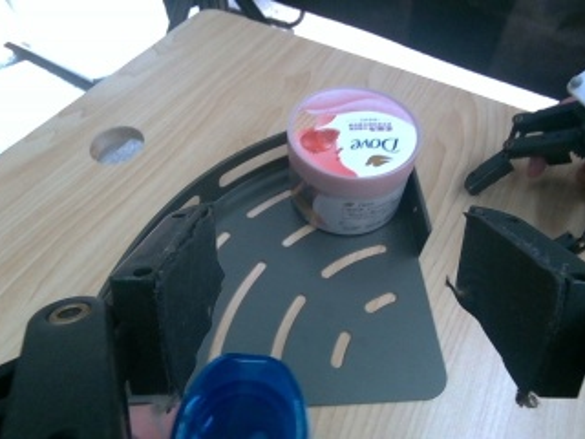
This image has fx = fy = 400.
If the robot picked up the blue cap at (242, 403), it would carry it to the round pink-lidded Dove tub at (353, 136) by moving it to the right in the frame.
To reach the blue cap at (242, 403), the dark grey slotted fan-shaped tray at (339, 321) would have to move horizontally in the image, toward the left.
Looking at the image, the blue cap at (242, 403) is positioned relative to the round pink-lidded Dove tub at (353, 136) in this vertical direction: down.
